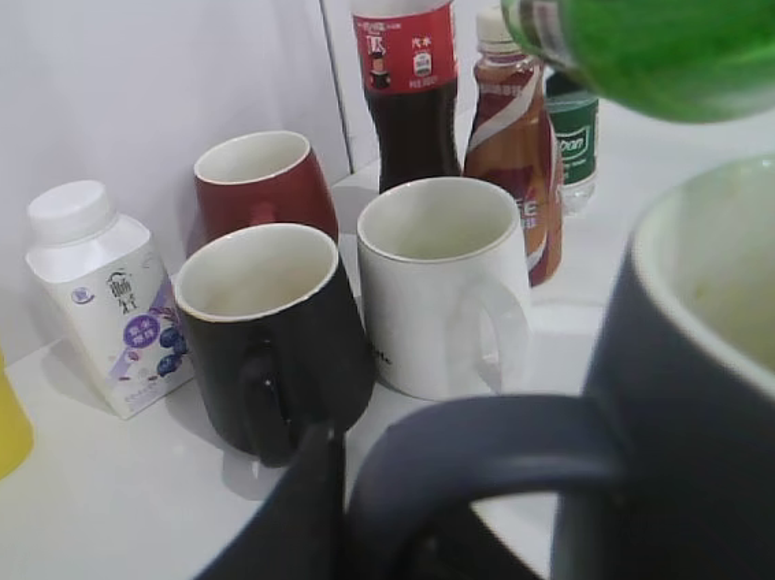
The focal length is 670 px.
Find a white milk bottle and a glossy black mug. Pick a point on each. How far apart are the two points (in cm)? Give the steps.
White milk bottle: pixel (106, 297), depth ≈ 35.0 cm
Glossy black mug: pixel (273, 339), depth ≈ 30.0 cm
Gap in the image plane ≈ 9.4 cm
Depth gap = 35.0 - 30.0 = 5.0 cm
Straight-line distance = sqrt(gap in the image plane^2 + depth gap^2) = sqrt(9.4^2 + 5.0^2) = 10.6 cm
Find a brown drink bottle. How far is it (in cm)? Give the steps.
Location: (516, 148)
Opposite edges: (467, 145), (557, 145)
Apparent span = 557 - 467 = 90 px
True span ≈ 5.2 cm
Distance = focal length * true span / apparent span = 670 * 5.2 / 90 = 38.7 cm
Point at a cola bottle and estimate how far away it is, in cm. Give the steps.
Location: (403, 84)
Opposite edges: (365, 91), (457, 87)
Apparent span = sqrt((457 - 365)^2 + (91 - 87)^2) = 92 px
True span ≈ 5.9 cm
Distance = focal length * true span / apparent span = 670 * 5.9 / 92 = 43.0 cm
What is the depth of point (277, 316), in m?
0.30
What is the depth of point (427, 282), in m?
0.32
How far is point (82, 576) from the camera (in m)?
0.30
